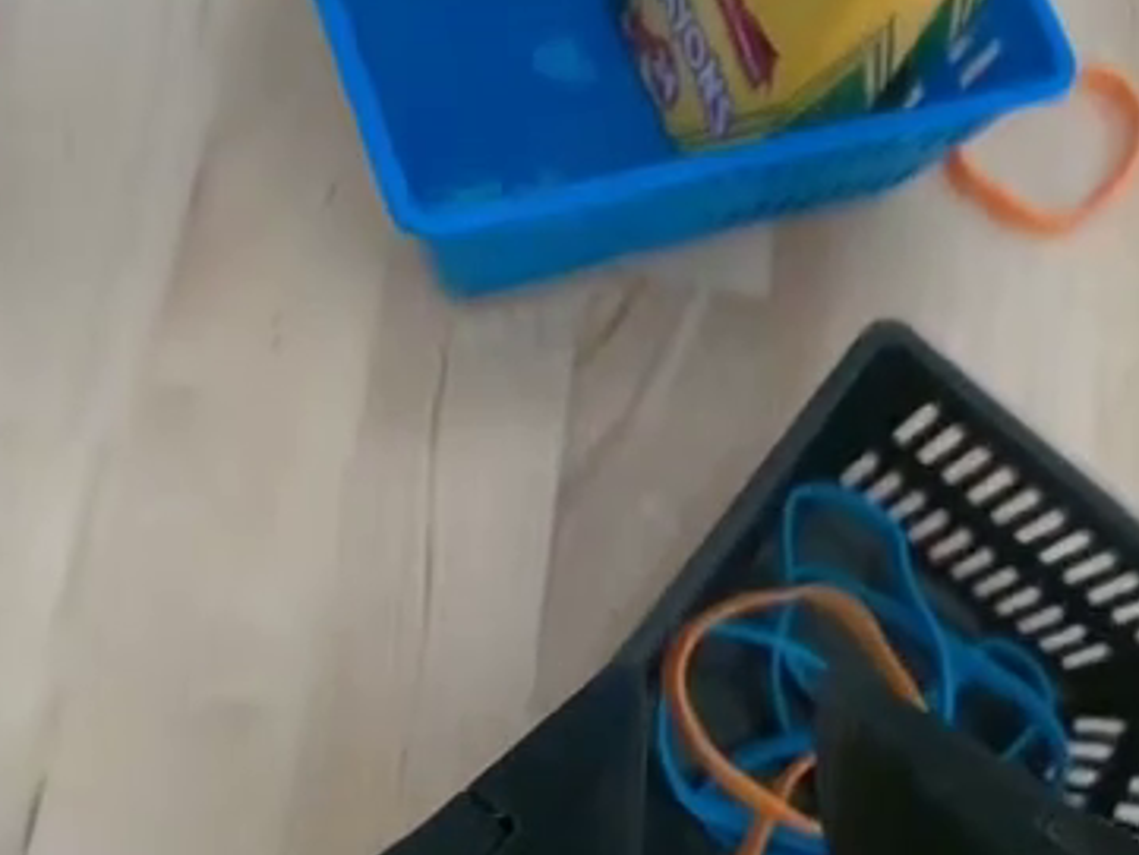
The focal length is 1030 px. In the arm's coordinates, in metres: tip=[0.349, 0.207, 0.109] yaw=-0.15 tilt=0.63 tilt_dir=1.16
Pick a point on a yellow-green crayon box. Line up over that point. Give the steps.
Yellow-green crayon box: at (774, 36)
Going straight down, the gripper lands at: (595, 749)
Offset right in the image ≈ 0.025 m
Offset up in the image ≈ 0.135 m
Image right, in the arm's axes = (cos(yaw), sin(yaw)) = (cos(-0.15), sin(-0.15)) = (0.989, -0.149)
Image up, in the arm's axes = (-sin(yaw), cos(yaw)) = (0.149, 0.989)
Move = offset right × image right + offset up × image up = 0.025 × (0.989, -0.149) + 0.135 × (0.149, 0.989) = (0.045, 0.130) m
Target = tip + move = (0.349, 0.207) + (0.045, 0.130) = (0.394, 0.337) m
Length of the move = √(0.045² + 0.130²) = 0.138 m
Lined up before the move (within 0.02 m)? 0.138 ≥ 0.02, so no
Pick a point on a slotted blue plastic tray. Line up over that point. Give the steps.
Slotted blue plastic tray: at (446, 64)
Going straight down, the gripper lands at: (595, 749)
Offset right in the image ≈ -0.041 m
Offset up in the image ≈ 0.165 m
Image right, in the arm's axes = (cos(yaw), sin(yaw)) = (cos(-0.15), sin(-0.15)) = (0.989, -0.149)
Image up, in the arm's axes = (-sin(yaw), cos(yaw)) = (0.149, 0.989)
Move = offset right × image right + offset up × image up = -0.041 × (0.989, -0.149) + 0.165 × (0.149, 0.989) = (-0.016, 0.169) m
Target = tip + move = (0.349, 0.207) + (-0.016, 0.169) = (0.333, 0.376) m
Length of the move = √((-0.016)² + 0.169²) = 0.170 m
Lined up before the move (within 0.02 m)? 0.170 ≥ 0.02, so no
